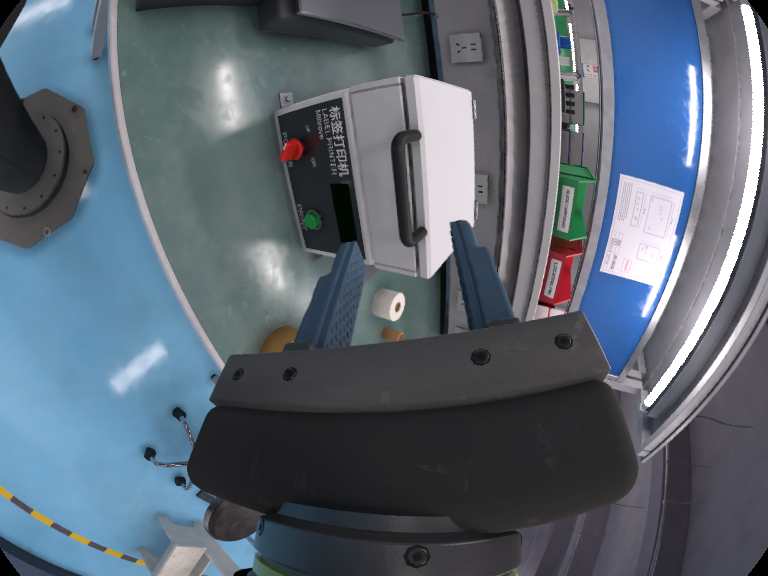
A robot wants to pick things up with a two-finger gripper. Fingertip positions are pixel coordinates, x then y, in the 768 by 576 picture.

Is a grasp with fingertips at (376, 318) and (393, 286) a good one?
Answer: Yes

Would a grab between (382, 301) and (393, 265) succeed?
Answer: No

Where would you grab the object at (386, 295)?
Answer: [[380, 321], [391, 285]]

